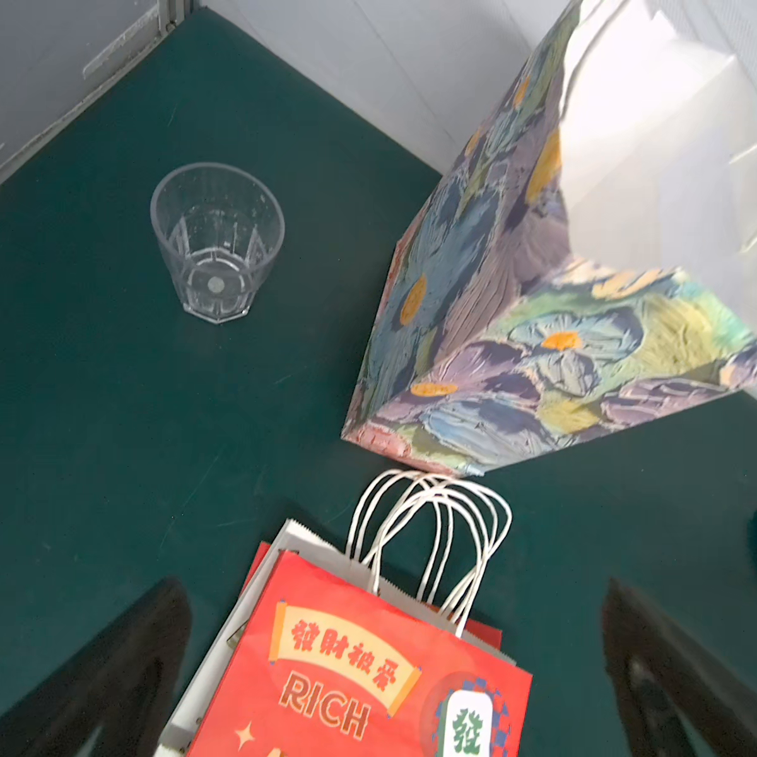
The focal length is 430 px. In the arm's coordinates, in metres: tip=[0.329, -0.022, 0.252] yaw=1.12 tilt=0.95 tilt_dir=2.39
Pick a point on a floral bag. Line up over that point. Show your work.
Floral bag: pixel (501, 340)
Where the gripper would land: (266, 580)
Error right in the picture ~ 0.065 m
Error up in the picture ~ 0.091 m
Picture right, in the arm's axes = (cos(yaw), sin(yaw)) = (cos(1.12), sin(1.12)) = (0.436, 0.900)
Picture up, in the arm's axes = (-sin(yaw), cos(yaw)) = (-0.900, 0.436)
Move = error right * picture right + error up * picture up = 0.065 * (0.436, 0.900) + 0.091 * (-0.900, 0.436) = (-0.054, 0.098) m
Target = tip + move = (0.329, -0.022) + (-0.054, 0.098) = (0.275, 0.076) m
Length of the move = sqrt((-0.054)**2 + 0.098**2) = 0.112 m
Lined up before the move (within 0.02 m)? 0.112 >= 0.02, so no
